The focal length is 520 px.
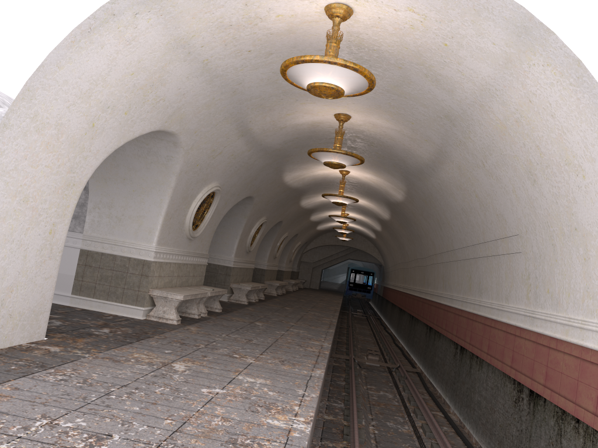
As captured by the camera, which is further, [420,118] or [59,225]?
[420,118]

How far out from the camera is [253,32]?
232 inches

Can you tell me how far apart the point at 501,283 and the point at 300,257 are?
25220mm

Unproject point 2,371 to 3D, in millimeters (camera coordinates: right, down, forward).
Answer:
(-2491, 1242, 4345)

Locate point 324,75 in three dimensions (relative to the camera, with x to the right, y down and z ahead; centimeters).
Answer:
(25, -147, 511)

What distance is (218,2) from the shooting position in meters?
5.14

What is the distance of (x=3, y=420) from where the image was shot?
130 inches

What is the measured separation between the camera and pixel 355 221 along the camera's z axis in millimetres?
26112

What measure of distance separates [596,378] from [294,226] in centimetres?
1803

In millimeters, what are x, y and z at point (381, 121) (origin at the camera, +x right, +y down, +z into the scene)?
(1400, -1749, 8837)

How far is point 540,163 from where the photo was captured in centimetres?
556

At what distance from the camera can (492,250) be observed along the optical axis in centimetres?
827

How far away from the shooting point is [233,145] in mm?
9304

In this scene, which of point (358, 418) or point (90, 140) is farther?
point (358, 418)

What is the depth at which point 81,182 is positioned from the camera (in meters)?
5.95

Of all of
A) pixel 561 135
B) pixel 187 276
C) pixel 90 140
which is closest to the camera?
pixel 561 135

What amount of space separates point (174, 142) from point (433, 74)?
383 cm

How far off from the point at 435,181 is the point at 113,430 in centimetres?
790

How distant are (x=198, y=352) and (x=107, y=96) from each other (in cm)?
326

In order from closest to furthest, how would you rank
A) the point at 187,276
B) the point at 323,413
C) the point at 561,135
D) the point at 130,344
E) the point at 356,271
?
the point at 561,135
the point at 130,344
the point at 323,413
the point at 187,276
the point at 356,271

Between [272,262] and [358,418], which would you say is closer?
[358,418]

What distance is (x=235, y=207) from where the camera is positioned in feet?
46.5

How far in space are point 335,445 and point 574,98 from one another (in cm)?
517
